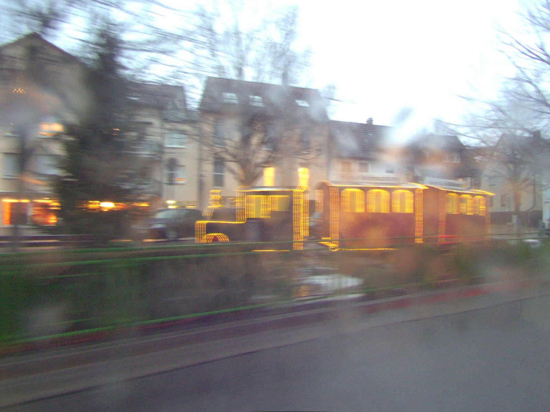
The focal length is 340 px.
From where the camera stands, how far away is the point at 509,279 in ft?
22.5

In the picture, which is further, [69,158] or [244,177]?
[244,177]

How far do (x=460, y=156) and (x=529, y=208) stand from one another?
121 ft

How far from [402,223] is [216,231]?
5794 millimetres

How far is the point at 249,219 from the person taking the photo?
909 cm

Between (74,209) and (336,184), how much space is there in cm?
815

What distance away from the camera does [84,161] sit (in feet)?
35.3

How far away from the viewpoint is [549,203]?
121ft

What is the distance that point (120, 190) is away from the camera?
39.8 ft

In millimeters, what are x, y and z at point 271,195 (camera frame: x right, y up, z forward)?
(-85, 298, 10078)

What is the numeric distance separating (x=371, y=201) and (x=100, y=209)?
8.37 metres

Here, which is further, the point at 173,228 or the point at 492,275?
the point at 173,228

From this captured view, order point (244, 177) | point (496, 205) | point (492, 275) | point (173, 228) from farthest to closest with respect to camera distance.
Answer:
point (496, 205) → point (173, 228) → point (244, 177) → point (492, 275)

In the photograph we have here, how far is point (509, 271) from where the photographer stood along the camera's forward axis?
7.31m

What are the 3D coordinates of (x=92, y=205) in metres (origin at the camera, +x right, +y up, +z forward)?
(-6.24, 0.01, 12.00)

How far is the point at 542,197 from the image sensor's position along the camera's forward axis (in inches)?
1479

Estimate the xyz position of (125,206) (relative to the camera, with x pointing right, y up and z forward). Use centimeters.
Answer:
(-484, -3, 1130)

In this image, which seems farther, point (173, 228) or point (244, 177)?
point (173, 228)

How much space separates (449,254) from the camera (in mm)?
6633

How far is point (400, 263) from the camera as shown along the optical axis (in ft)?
20.6

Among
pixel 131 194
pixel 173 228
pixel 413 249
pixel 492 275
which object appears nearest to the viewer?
pixel 413 249

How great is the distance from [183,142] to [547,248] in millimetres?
24360

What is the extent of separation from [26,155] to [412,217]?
986cm
